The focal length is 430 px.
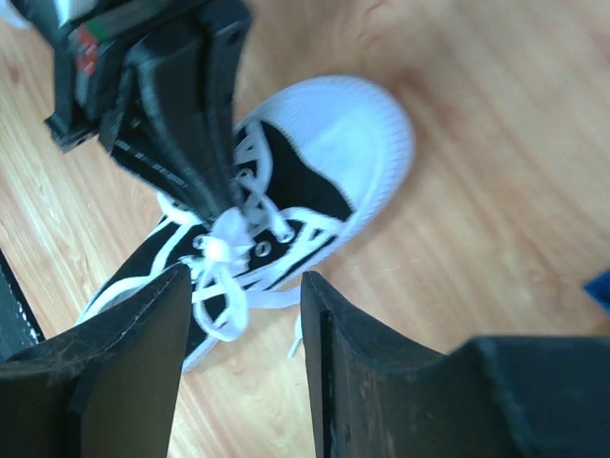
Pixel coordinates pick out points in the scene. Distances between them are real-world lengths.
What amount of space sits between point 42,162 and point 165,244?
18.6 cm

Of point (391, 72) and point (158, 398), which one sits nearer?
point (158, 398)

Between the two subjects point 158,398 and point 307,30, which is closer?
point 158,398

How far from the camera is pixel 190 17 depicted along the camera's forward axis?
143mm

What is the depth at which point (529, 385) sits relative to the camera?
3.4cm

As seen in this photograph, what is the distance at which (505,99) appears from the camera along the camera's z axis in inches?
9.05

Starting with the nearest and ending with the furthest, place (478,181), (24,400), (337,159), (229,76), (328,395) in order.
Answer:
(24,400)
(328,395)
(229,76)
(337,159)
(478,181)

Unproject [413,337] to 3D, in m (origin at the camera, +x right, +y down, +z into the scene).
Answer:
(0.063, 0.064, 0.259)

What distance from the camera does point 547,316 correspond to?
0.24 m

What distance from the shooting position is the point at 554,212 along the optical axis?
9.04 inches

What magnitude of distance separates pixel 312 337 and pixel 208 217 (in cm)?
11.4

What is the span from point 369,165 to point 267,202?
56 mm

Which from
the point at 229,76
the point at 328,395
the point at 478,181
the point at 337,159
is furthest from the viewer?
the point at 478,181

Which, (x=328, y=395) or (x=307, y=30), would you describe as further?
(x=307, y=30)

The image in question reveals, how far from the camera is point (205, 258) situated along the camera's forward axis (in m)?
0.23

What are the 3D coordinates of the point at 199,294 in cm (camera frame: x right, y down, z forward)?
(-5.7, 3.5, 22.4)

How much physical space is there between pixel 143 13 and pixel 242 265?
128 mm

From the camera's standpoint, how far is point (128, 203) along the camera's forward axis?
314 millimetres

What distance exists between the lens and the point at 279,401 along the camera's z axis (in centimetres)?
29.3

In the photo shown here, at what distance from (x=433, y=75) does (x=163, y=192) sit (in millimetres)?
160

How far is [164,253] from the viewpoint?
9.33 inches

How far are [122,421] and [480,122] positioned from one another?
22.2cm

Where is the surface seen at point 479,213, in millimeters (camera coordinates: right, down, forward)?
(94, -8, 240)
